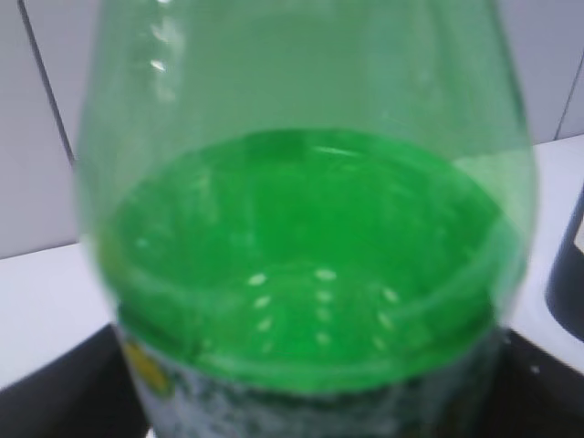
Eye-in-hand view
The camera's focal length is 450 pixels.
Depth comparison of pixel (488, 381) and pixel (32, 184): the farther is pixel (32, 184).
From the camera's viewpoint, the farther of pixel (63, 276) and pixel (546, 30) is pixel (546, 30).
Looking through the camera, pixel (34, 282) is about 26.8cm away.
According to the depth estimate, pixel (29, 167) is 26.9cm from the camera.
